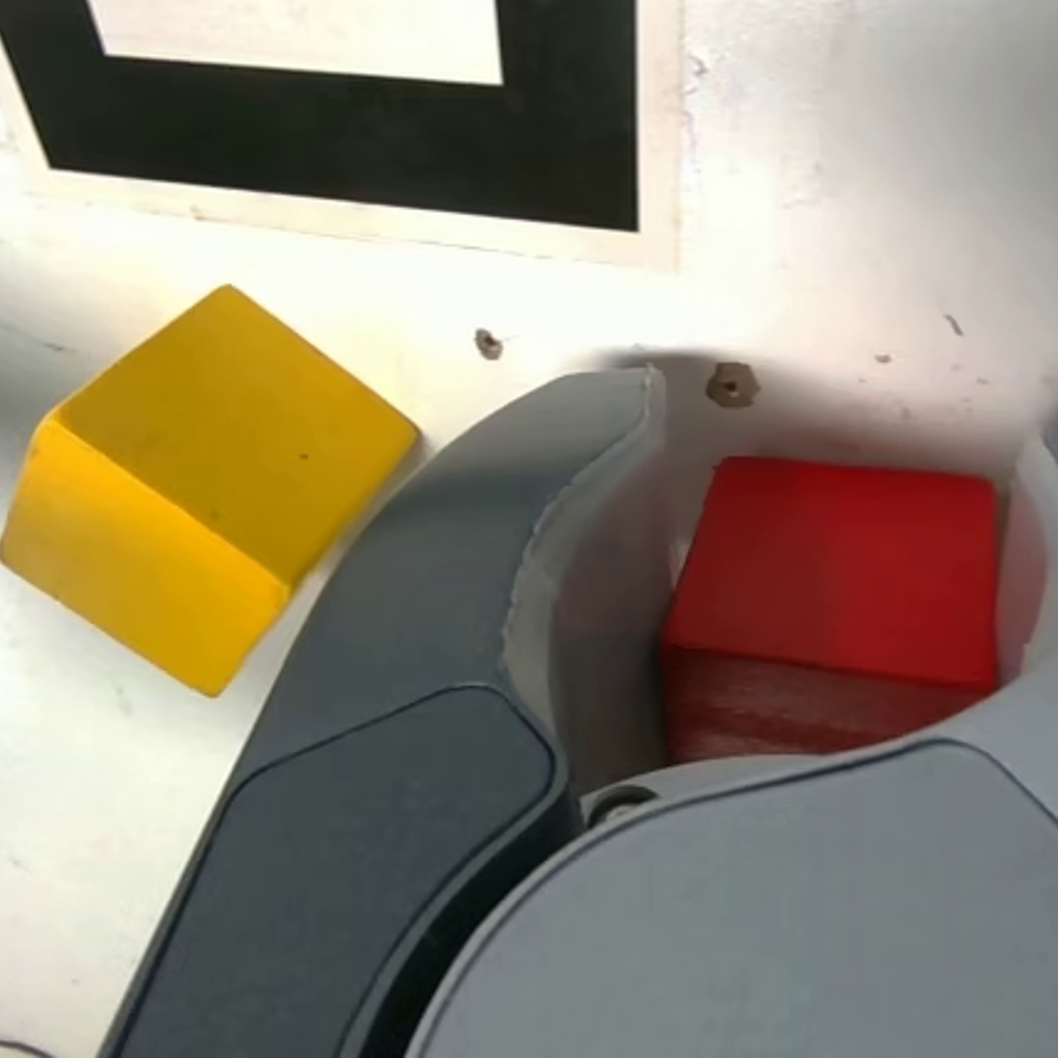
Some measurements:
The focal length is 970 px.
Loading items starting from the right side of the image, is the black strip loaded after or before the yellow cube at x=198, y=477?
before
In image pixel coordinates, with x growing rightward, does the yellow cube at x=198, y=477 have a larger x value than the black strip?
no
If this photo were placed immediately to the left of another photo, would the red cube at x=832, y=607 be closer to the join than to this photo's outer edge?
yes
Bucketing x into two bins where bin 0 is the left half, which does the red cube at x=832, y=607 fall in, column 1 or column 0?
column 1
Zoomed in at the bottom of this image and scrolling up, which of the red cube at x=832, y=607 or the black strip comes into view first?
the red cube
